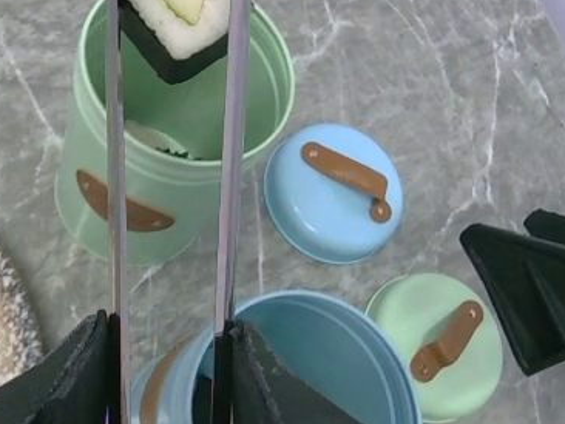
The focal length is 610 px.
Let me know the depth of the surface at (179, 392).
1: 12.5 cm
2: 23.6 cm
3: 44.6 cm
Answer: 2
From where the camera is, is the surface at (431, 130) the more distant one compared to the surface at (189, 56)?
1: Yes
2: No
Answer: 1
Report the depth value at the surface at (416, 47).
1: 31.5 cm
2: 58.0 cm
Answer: 2
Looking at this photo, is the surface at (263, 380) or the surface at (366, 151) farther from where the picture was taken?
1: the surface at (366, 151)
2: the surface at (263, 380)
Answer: 1
